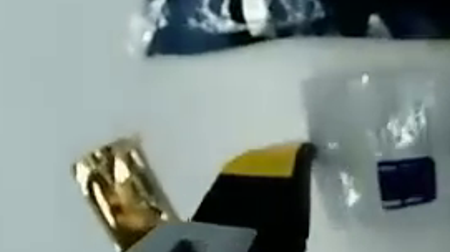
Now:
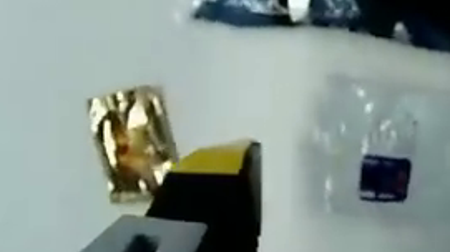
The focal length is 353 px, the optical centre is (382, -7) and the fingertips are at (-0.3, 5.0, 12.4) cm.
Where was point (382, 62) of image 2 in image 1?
[364, 64]
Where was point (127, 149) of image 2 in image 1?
[122, 208]
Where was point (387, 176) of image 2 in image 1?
[410, 179]
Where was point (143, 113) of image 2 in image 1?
[126, 168]
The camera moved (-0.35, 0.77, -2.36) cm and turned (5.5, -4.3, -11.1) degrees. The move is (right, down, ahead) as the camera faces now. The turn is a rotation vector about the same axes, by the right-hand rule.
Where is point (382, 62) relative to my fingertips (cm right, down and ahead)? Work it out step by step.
In image 1: (364, 64)
Lens distortion: small
Without the rotation = (364, 64) rotated by (-5.5, 4.3, 11.1) degrees = (373, 97)
Parallax in y = 97 - 62 = 35 px
Pixels from centre = 97 - (-7) = 104 px
Depth = (focal length · move down - pixels from centre · move ahead) / parallax = (353 · 0.77 - 104 · (-2.36)) / 35 = (271.81 - (-245.44)) / 35 = 517.25 / 35 = 14.8 cm
Right of the camera = (x - centre x) · depth / focal length = (382 - 382) · 14.8 / 353 = 0.0 cm
Down from the camera = (y - centre y) · depth / focal length = (62 - (-7)) · 14.8 / 353 = 2.9 cm
From the fingertips = (right, down, depth) - fingertips = (0.0, 2.9, 14.8) - (-0.3, 5.0, 12.4) = (0.3, -2.1, 2.4) cm
Between the fingers? no
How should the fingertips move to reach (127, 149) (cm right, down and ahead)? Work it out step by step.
In image 1: (122, 208)
Lens distortion: too large to triangulate
Estimated depth ≈ 14.1 cm
Right of the camera ≈ -13.9 cm
Down from the camera ≈ 8.6 cm
From the fingertips = (right, down, depth) - fingertips = (-13.9, 8.6, 14.1) - (-0.3, 5.0, 12.4) = (-13.6, 3.6, 1.7) cm
Between the fingers? no
